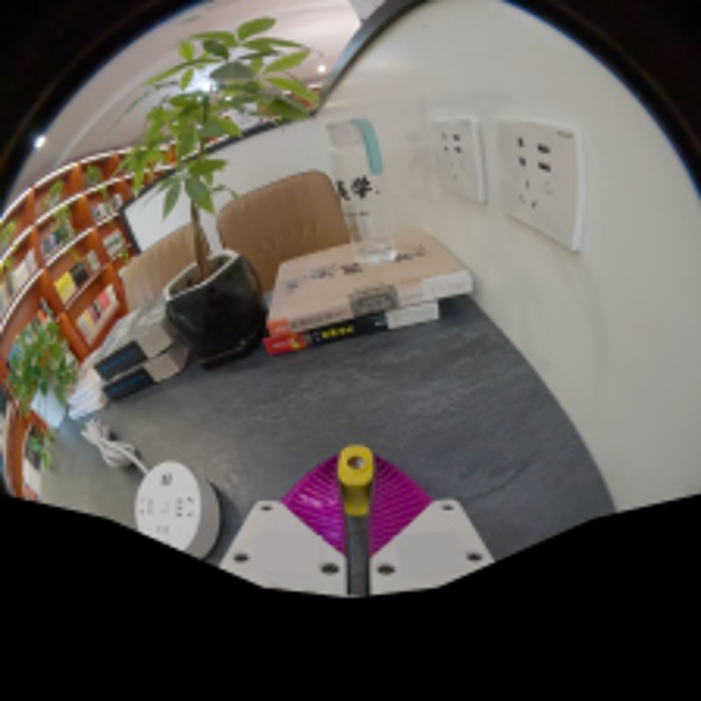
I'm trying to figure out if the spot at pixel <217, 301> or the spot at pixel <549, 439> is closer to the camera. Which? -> The spot at pixel <549, 439>
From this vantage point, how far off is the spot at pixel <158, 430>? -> ~11.2 in
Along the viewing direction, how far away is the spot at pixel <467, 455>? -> ~7.5 in
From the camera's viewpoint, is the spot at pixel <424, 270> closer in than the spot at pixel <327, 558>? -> No
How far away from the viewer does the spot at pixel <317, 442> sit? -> ~9.1 in
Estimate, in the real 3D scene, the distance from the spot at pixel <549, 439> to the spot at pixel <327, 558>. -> ~8.0 in
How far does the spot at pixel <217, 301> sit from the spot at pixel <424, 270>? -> ~9.6 in
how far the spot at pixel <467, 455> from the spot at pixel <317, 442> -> ~5.1 in
